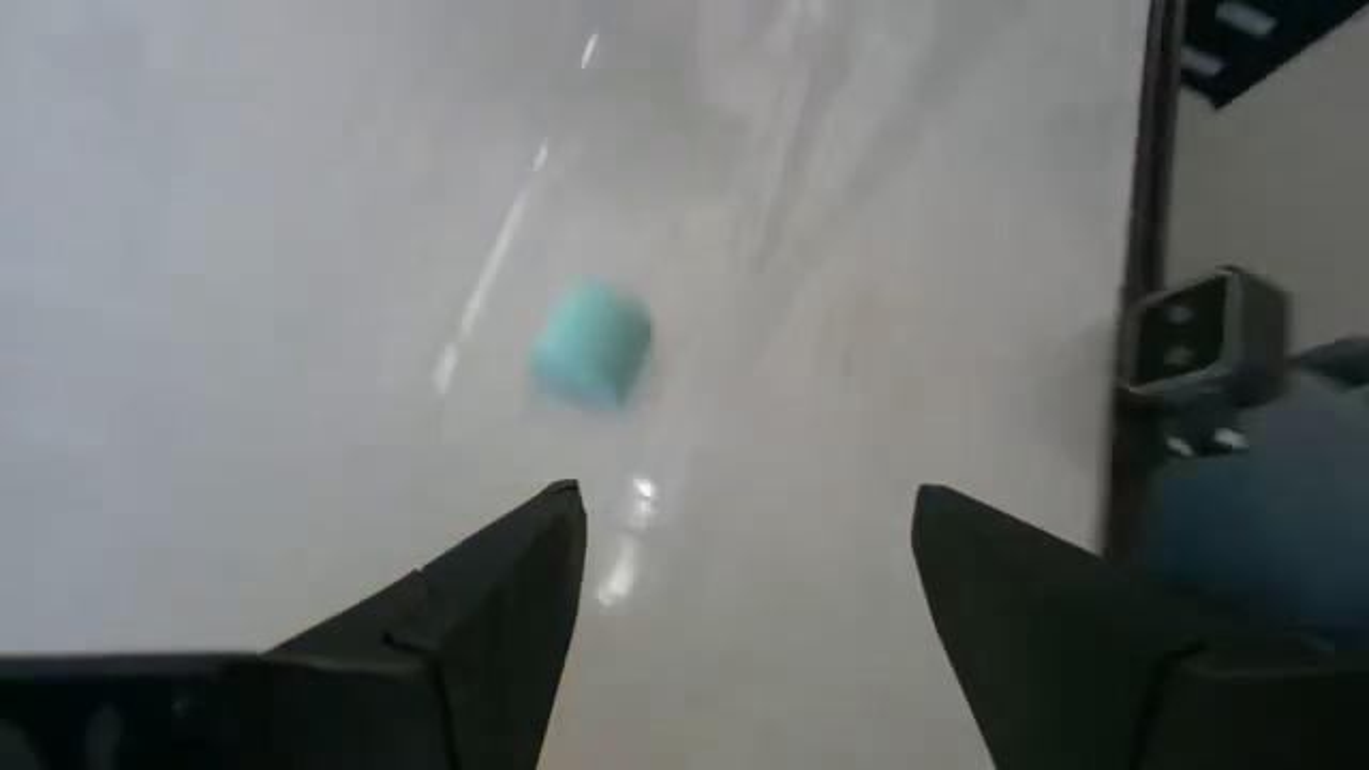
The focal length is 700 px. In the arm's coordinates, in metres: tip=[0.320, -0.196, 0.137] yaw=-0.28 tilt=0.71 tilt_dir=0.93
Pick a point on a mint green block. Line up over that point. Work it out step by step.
Mint green block: at (589, 349)
Going straight down, the gripper lands at: (609, 563)
Error right in the picture ≈ -0.010 m
Error up in the picture ≈ 0.072 m
Picture right, in the arm's axes = (cos(yaw), sin(yaw)) = (cos(-0.28), sin(-0.28)) = (0.961, -0.276)
Picture up, in the arm's axes = (-sin(yaw), cos(yaw)) = (0.276, 0.961)
Move = error right × picture right + error up × picture up = -0.010 × (0.961, -0.276) + 0.072 × (0.276, 0.961) = (0.010, 0.072) m
Target = tip + move = (0.320, -0.196) + (0.010, 0.072) = (0.330, -0.124) m
Distance to move = √(0.010² + 0.072²) = 0.073 m
Lined up before the move (within 0.02 m)? 0.073 ≥ 0.02, so no
